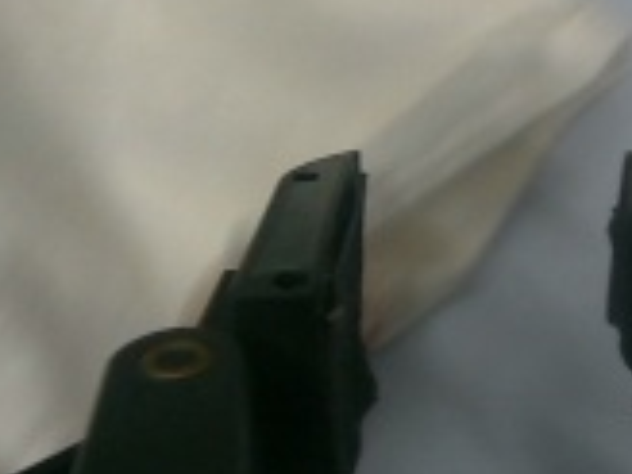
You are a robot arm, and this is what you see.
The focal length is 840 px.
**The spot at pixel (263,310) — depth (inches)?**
2.8in

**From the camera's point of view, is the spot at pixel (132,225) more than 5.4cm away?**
yes

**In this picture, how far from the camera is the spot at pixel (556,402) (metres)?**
0.131m

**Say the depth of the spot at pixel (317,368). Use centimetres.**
7.2cm

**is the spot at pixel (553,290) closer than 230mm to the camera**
yes

